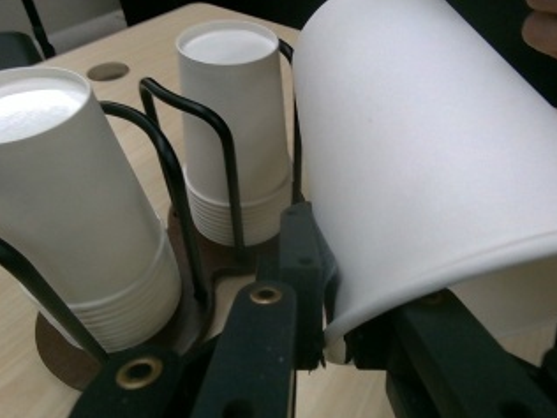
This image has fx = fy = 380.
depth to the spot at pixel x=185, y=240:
20.2 centimetres
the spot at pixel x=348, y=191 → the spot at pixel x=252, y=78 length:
12.8 centimetres
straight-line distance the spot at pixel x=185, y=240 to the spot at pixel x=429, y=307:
15.6 centimetres
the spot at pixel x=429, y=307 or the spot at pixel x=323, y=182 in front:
the spot at pixel x=429, y=307
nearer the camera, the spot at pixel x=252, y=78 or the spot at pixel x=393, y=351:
the spot at pixel x=393, y=351
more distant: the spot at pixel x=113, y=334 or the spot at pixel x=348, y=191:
the spot at pixel x=113, y=334
